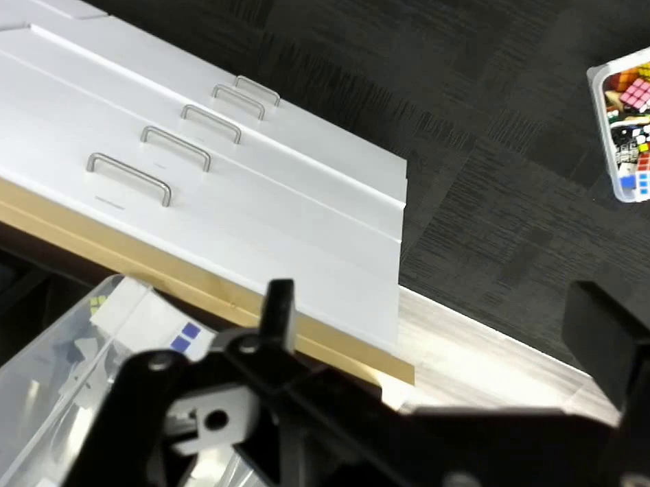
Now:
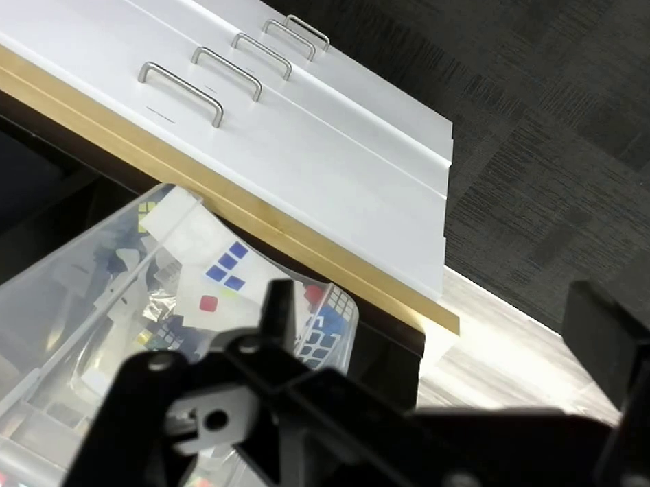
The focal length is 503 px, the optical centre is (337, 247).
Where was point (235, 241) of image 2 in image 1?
[187, 322]
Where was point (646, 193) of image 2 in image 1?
[600, 208]
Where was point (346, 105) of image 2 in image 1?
[299, 160]
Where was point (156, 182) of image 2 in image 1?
[108, 272]
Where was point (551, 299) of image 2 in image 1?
[525, 317]
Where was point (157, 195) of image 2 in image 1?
[107, 288]
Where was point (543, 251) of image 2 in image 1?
[511, 272]
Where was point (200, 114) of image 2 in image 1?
[149, 196]
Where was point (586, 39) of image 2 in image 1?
[523, 71]
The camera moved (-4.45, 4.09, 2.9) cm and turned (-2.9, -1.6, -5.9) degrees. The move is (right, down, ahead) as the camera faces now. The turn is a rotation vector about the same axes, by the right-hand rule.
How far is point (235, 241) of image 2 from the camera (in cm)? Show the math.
In image 1: (187, 322)
Lens distortion: small
With the camera's turn undone = (187, 322) rotated by (2.9, 1.6, 5.9) degrees = (197, 281)
Shift in y = 281 - 241 = 40 px
Pixels from centre = 281 - 247 = 34 px
Depth = (focal length * move down - pixels from centre * move ahead) / shift = (503 * 4.09 - 34 * 2.9) / 40 = (2057.27 - 98.6) / 40 = 1958.67 / 40 = 49.0 cm
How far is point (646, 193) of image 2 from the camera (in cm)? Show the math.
In image 1: (600, 208)
Lens distortion: small
With the camera's turn undone = (600, 208) rotated by (2.9, 1.6, 5.9) degrees = (623, 210)
Shift in x = 623 - 646 = -23 px
Pixels from centre = 623 - 337 = 286 px
Depth = (focal length * move right - pixels from centre * move ahead) / shift = (503 * (-4.45) - 286 * 2.9) / (-23) = (-2238.35 - 829.4) / (-23) = -3067.75 / (-23) = 133.4 cm
